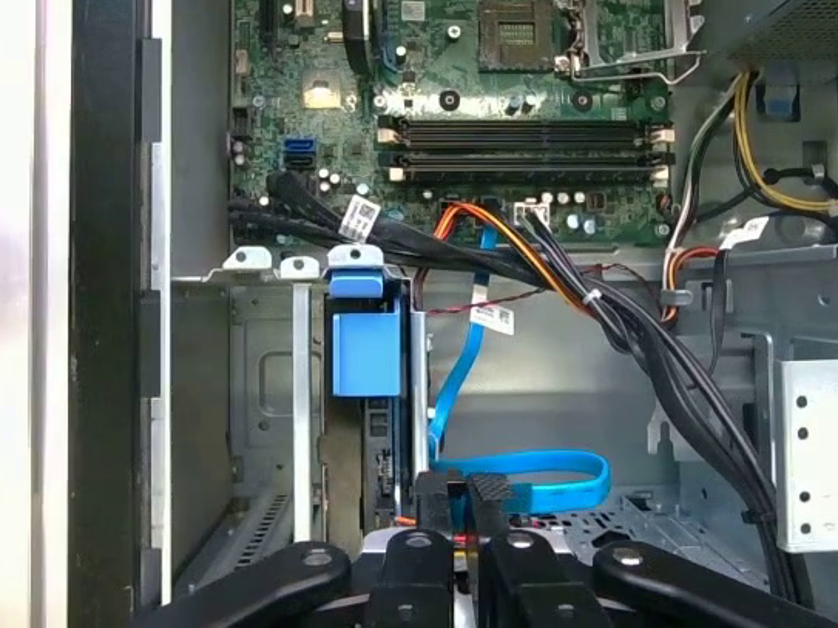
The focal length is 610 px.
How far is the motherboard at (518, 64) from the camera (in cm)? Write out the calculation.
Actual size ≈ 24.2 cm
Edge pixels: (235, 59), (681, 68)
Size in pixels = √((681 − 235)² + (68 − 59)²) = 446 px
Depth = focal length × actual size / size in pixels = 610 × 24.2 / 446 = 33.1 cm
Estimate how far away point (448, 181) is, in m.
0.331
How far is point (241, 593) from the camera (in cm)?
9.4
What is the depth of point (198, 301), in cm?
28.9
